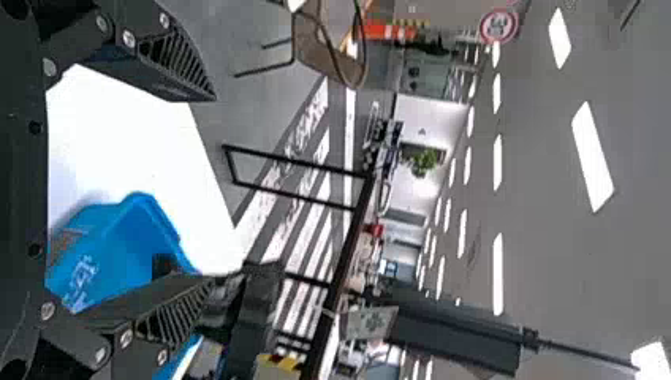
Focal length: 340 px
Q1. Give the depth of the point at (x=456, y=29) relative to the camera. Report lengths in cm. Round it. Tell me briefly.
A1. From where the picture was taken, the point at (x=456, y=29) is about 746 centimetres away.

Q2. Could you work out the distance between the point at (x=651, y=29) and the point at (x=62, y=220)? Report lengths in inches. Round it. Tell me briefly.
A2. The distance from the point at (x=651, y=29) to the point at (x=62, y=220) is 156 inches.

